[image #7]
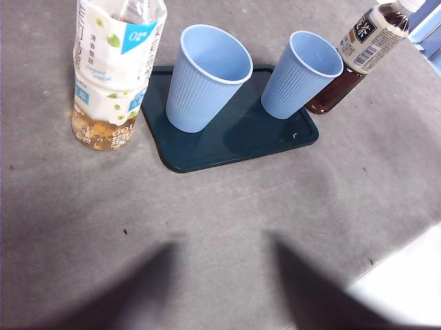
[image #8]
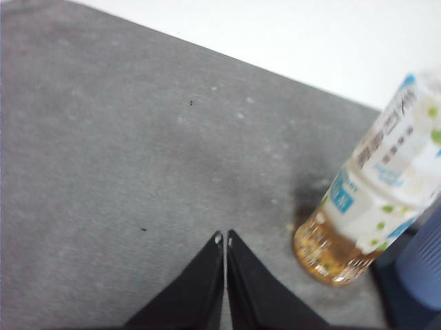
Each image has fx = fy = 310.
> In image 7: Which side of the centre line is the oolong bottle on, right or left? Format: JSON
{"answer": "left"}
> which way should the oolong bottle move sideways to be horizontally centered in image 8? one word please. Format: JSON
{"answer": "left"}
